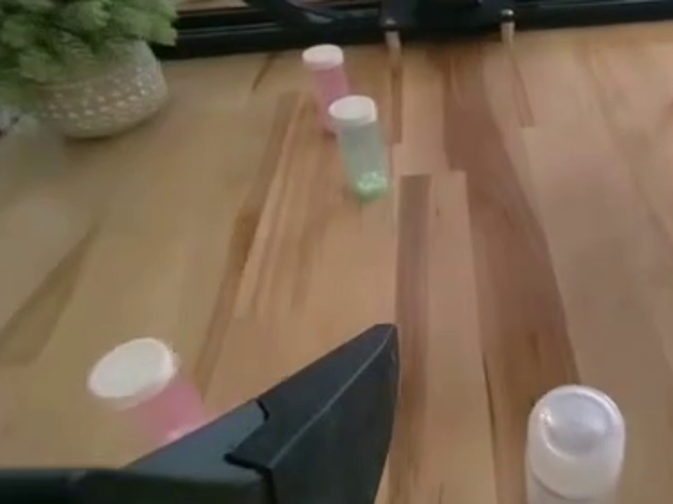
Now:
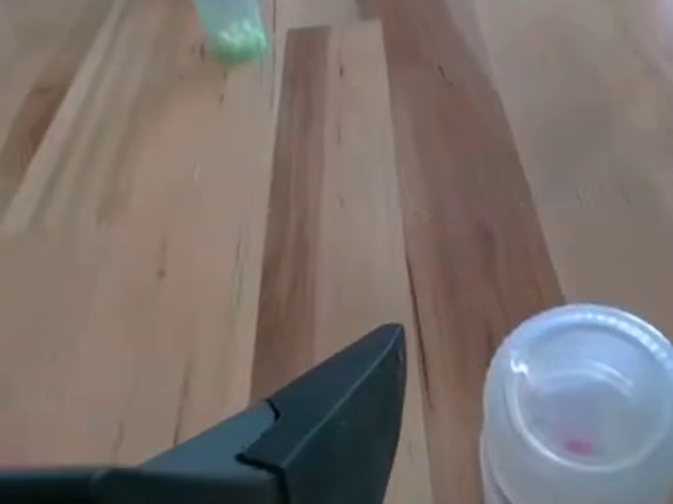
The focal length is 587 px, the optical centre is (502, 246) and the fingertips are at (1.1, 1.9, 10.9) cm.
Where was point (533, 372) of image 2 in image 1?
[551, 417]
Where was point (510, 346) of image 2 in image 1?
[540, 404]
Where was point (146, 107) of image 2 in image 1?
[312, 232]
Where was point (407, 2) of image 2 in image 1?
[482, 156]
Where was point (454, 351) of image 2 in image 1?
[511, 417]
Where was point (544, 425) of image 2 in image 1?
[555, 440]
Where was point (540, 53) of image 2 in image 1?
[575, 201]
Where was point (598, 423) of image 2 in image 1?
[581, 442]
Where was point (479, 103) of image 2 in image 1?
[531, 240]
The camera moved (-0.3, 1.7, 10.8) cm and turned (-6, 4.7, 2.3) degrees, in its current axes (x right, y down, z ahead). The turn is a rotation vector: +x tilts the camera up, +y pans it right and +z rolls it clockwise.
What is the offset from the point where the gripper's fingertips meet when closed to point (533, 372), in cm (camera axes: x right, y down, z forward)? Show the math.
In image 1: (551, 417)
Lens distortion: small, but the parallax is too slight for a reliable depth
Depth: about 9.1 cm
Right of the camera = (x - centre x) * depth / focal length = (533 - 502) * 9.1 / 587 = 0.5 cm
Down from the camera = (y - centre y) * depth / focal length = (372 - 246) * 9.1 / 587 = 2.0 cm
Offset = (right, down, depth) - fingertips = (0.5, 2.0, 9.1) - (1.1, 1.9, 10.9) = (-0.6, 0.1, -1.8) cm
Is that point where the fingertips would close? yes
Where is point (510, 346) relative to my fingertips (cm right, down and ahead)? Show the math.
In image 1: (540, 404)
Lens distortion: small, but the parallax is too slight for a reliable depth
Depth: about 9.2 cm
Right of the camera = (x - centre x) * depth / focal length = (510 - 502) * 9.2 / 587 = 0.1 cm
Down from the camera = (y - centre y) * depth / focal length = (346 - 246) * 9.2 / 587 = 1.6 cm
Offset = (right, down, depth) - fingertips = (0.1, 1.6, 9.2) - (1.1, 1.9, 10.9) = (-1.0, -0.3, -1.7) cm
Is that point where the fingertips would close? yes
